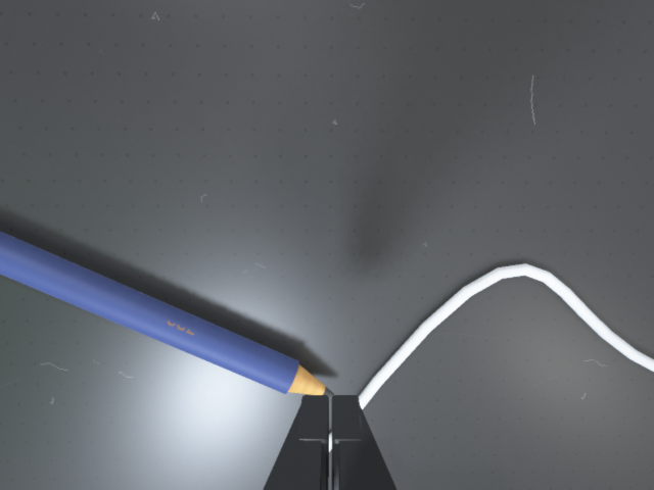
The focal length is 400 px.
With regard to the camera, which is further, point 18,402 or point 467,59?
point 18,402

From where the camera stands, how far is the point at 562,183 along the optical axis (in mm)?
132

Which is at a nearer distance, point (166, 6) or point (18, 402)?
point (166, 6)

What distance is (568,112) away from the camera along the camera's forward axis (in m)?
0.13

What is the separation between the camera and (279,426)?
151 millimetres

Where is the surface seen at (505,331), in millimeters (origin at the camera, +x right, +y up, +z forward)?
(65, -31, 144)

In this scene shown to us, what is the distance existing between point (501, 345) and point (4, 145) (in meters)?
0.18

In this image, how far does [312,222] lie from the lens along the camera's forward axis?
13.3 centimetres

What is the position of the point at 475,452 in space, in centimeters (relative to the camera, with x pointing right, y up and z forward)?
(5.8, -8.2, 15.5)

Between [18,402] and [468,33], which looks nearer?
[468,33]

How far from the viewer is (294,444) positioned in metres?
0.08

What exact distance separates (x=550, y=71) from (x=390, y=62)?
51 millimetres

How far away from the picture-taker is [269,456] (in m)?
0.15

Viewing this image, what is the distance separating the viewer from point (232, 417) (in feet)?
0.49

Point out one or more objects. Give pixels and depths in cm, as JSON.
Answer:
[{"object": "marker", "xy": [153, 317], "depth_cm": 12.8}]

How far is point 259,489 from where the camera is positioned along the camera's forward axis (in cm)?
15.7

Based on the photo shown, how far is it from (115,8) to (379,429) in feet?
0.55

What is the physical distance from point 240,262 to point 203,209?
0.071ft
